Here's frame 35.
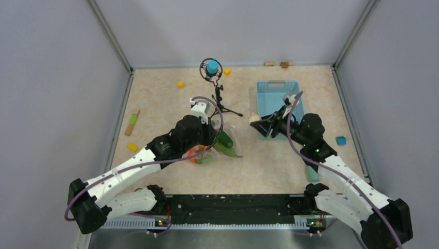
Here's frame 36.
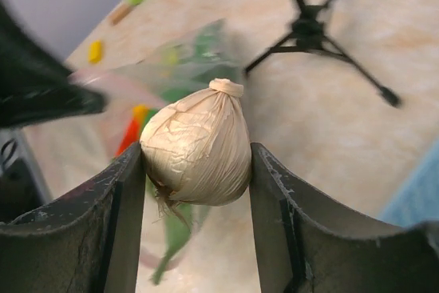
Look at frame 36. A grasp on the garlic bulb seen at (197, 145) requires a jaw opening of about 4.0cm.
